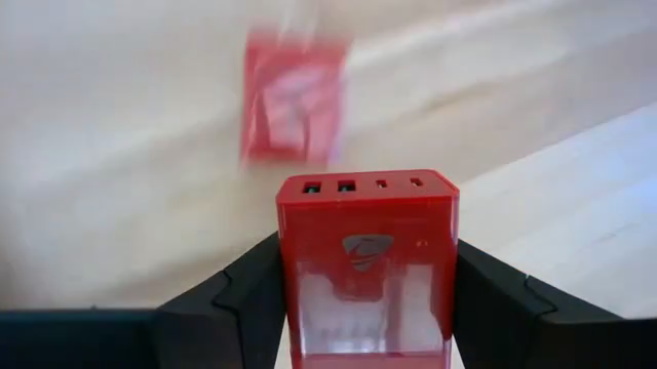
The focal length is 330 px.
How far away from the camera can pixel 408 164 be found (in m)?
0.194

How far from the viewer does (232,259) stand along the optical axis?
0.579 ft

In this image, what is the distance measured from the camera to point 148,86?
6.48 inches

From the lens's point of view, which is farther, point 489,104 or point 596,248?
point 596,248

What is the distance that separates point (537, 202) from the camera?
0.698 feet

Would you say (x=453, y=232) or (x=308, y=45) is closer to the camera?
(x=453, y=232)

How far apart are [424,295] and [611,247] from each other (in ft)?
0.731

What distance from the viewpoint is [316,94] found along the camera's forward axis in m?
0.157

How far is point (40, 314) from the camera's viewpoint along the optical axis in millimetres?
35

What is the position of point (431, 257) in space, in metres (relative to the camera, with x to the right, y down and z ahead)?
(0.024, 0.017, 0.081)

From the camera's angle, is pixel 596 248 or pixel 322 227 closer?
pixel 322 227

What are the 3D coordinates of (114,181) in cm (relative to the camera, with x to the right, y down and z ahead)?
(-10.8, -0.3, 16.3)

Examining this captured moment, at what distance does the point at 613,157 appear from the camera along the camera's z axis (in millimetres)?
223

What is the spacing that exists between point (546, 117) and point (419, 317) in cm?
18.8

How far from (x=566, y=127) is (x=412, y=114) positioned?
108 millimetres

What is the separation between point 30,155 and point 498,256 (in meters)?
0.261

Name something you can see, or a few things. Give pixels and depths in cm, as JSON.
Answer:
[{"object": "red block", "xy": [368, 269], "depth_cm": 8.2}]

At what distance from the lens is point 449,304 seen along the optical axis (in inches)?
3.33
